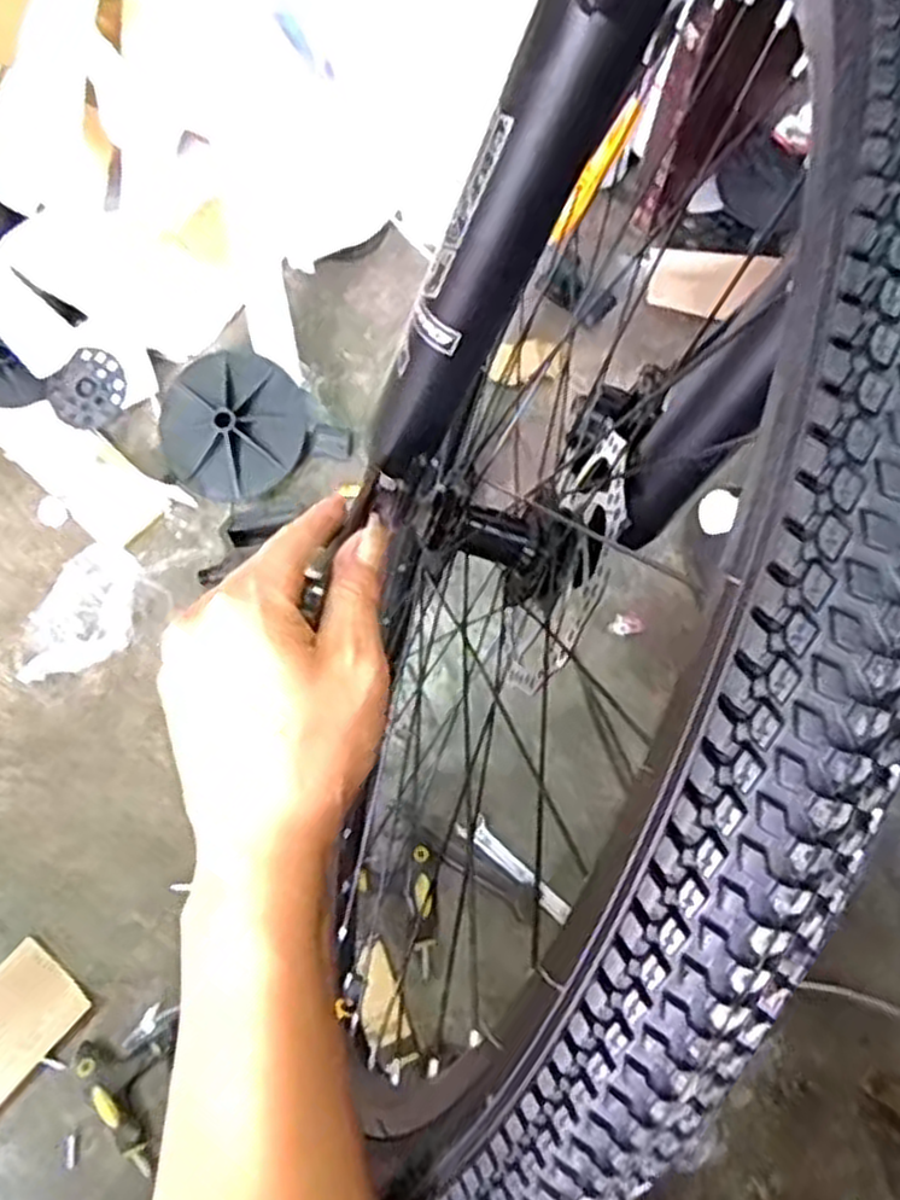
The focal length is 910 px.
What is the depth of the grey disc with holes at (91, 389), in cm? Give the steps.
Endpoints: (86, 347), (86, 430)
Actual size ≈ 7.7 cm
Apparent size = 430 - 347 = 83 px
Depth = focal length · actual size / apparent size = 910 · 7.7 / 83 = 84.4 cm
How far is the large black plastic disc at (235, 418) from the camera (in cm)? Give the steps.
Endpoints: (158, 424), (314, 424)
Actual size ≈ 14.1 cm
Apparent size = 314 - 158 = 156 px
Depth = focal length · actual size / apparent size = 910 · 14.1 / 156 = 82.2 cm
